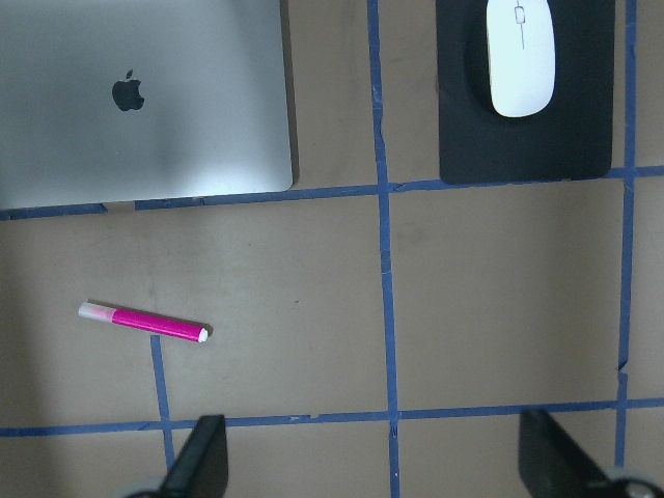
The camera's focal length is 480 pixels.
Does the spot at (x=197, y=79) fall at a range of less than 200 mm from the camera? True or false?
false

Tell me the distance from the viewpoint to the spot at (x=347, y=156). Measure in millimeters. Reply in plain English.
474 mm from the camera.

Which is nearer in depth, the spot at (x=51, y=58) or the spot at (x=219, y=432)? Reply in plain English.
The spot at (x=219, y=432) is closer.

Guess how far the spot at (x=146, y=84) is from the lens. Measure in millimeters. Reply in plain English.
Somewhere near 461 mm.

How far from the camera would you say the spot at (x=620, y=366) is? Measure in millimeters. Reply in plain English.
Around 498 mm.

